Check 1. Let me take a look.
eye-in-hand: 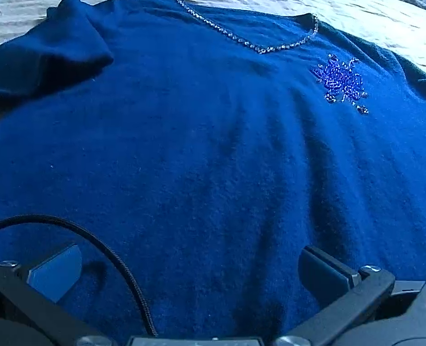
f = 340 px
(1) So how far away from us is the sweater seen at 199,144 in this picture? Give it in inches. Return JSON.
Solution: {"value_in": 9.0}
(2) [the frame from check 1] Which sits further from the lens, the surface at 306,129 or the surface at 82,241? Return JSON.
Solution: {"value": "surface at 306,129"}
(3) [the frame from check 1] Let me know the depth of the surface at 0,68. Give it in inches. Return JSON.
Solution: {"value_in": 9.7}
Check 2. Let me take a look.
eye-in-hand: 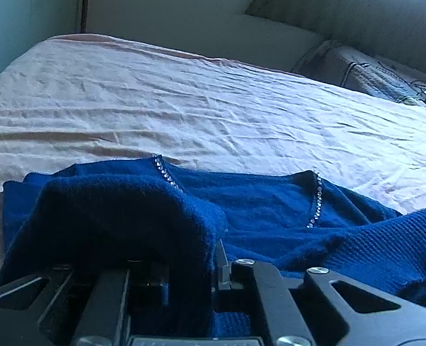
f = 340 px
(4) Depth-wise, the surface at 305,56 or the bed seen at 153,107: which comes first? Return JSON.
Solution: {"value": "bed seen at 153,107"}
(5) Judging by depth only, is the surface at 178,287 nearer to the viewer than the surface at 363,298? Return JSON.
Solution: {"value": false}
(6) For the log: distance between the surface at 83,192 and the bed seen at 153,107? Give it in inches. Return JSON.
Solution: {"value_in": 15.2}
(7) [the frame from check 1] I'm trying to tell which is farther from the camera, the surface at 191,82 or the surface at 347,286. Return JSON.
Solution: {"value": "surface at 191,82"}
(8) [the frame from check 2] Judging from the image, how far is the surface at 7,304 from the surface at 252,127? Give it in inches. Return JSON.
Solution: {"value_in": 17.7}
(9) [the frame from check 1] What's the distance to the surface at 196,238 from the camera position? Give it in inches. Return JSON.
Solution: {"value_in": 7.0}
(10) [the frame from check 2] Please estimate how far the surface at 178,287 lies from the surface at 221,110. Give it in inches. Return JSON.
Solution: {"value_in": 16.8}
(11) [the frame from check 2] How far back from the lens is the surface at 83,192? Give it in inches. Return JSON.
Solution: {"value_in": 4.0}
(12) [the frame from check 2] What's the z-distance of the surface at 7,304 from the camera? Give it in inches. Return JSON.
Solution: {"value_in": 2.8}
